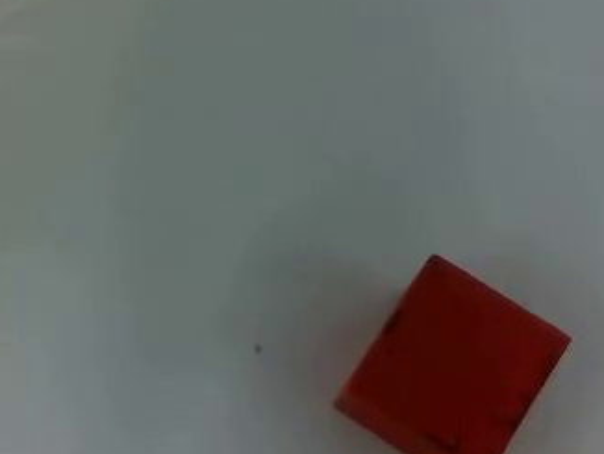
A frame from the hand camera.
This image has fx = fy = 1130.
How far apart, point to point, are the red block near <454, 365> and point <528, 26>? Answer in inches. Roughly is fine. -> 6
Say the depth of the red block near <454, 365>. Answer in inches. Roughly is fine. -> 13
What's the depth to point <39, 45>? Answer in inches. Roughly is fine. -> 17
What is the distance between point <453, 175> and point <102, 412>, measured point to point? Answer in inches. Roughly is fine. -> 6
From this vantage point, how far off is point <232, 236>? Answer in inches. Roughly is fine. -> 16
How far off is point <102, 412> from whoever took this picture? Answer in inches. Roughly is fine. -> 15
